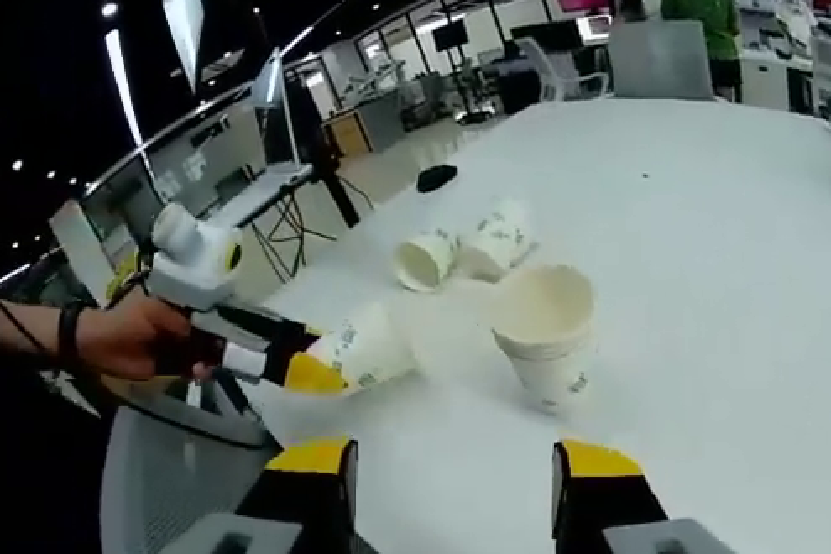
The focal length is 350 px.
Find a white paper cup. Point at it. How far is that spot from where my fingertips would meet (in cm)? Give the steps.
Where the fingertips would meet: at (481, 412), depth ~ 12.8 cm
White paper cup: at (370, 350), depth ~ 27.1 cm
Ahead = object depth - fingertip depth = 27.1 - 12.8 = 14.3 cm
Right of the fingertips ~ -7.7 cm
Down from the fingertips ~ 0.9 cm
Total distance = sqrt(ahead**2 + right**2 + down**2) = sqrt(14.3**2 + (-7.7)**2 + 0.9**2) = 16.3 cm
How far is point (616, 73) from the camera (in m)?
1.24
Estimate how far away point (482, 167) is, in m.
0.74
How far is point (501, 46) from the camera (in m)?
4.24
